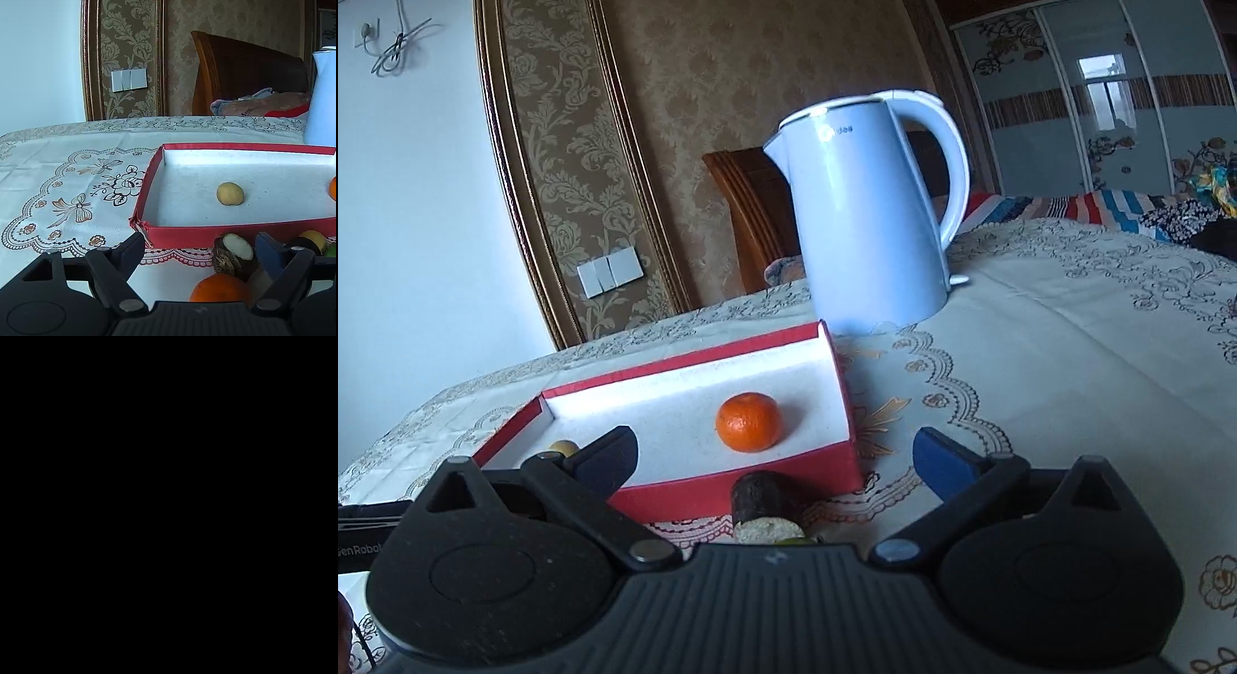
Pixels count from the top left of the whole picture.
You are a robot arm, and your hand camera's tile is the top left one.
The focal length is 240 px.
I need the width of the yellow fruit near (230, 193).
The real-world width of the yellow fruit near (230, 193) is close to 3.2 centimetres.

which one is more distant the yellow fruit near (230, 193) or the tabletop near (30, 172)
Of the yellow fruit near (230, 193) and the tabletop near (30, 172), the one sitting further away is the tabletop.

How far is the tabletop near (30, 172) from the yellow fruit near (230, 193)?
A string stretched from the tabletop near (30, 172) to the yellow fruit near (230, 193) would measure 34.8 centimetres.

